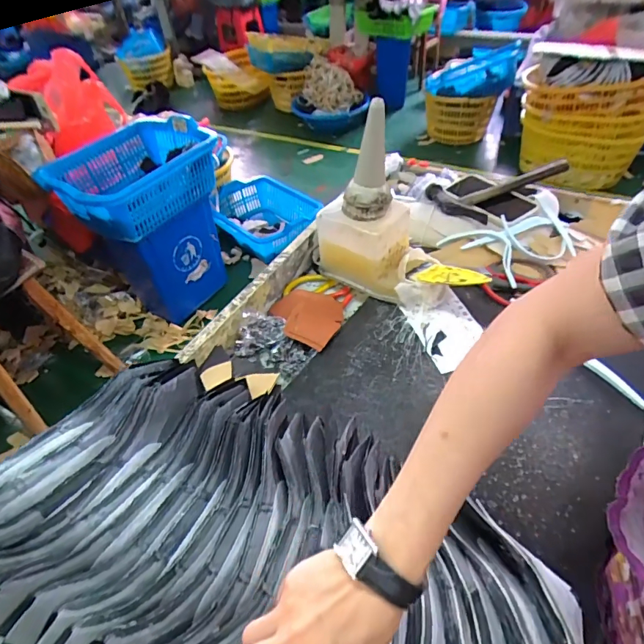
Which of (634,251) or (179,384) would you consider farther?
(179,384)

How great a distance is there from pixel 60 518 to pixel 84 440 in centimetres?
7.6

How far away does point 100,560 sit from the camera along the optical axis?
0.377m

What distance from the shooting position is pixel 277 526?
0.391m

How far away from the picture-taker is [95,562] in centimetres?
37.6

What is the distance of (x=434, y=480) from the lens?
29.7 cm

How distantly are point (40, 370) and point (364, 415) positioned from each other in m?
1.545

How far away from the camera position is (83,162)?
1480 mm

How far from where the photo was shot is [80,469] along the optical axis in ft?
1.405

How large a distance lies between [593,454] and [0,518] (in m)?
0.610

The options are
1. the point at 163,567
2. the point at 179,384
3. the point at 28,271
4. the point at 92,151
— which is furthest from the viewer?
the point at 92,151

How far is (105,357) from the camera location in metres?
1.491

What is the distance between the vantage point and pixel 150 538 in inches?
15.15

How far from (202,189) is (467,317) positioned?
3.984 feet

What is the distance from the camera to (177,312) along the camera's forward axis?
179.0 cm

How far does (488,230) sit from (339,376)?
37.1 cm

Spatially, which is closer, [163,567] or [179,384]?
[163,567]

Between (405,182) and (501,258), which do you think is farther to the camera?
(405,182)

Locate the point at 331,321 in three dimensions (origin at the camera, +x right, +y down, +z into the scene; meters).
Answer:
(0.014, -0.001, 0.658)

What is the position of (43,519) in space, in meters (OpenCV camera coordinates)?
(-0.254, 0.181, 0.391)

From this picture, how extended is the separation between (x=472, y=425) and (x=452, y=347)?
12.66 inches

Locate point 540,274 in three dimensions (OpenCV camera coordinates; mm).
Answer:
(349, -75, 683)

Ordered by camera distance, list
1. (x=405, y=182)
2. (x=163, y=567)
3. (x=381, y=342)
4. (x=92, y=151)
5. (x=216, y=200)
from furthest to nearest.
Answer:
(x=216, y=200) > (x=92, y=151) > (x=405, y=182) > (x=381, y=342) > (x=163, y=567)
